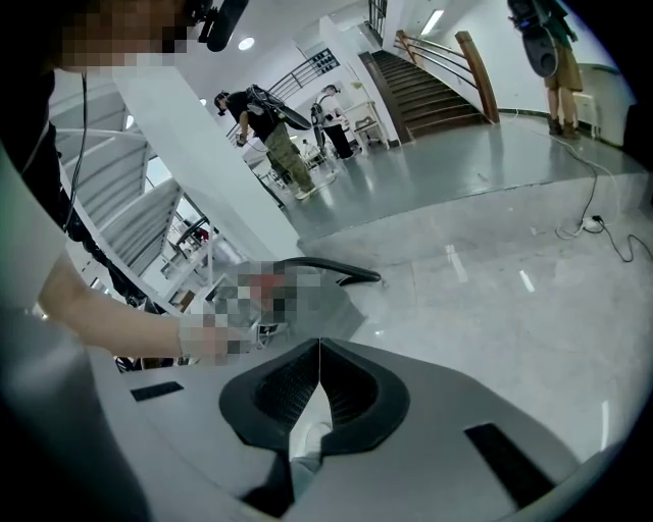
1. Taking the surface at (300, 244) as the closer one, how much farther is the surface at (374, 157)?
The additional distance from the camera to the surface at (374, 157), beyond the surface at (300, 244), is 0.784 m.
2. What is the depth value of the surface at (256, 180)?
Measured from the camera, the surface at (256, 180) is 0.686 m away.
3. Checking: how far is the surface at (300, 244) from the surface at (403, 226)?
Measured in 3D, the distance from the surface at (300, 244) to the surface at (403, 226) is 0.553 m.
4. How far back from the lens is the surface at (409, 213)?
From the lens, the surface at (409, 213) is about 0.592 m away.
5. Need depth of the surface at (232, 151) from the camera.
Measured from the camera, the surface at (232, 151) is 0.570 m away.
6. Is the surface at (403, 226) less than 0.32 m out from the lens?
no
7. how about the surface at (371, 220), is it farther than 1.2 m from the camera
no
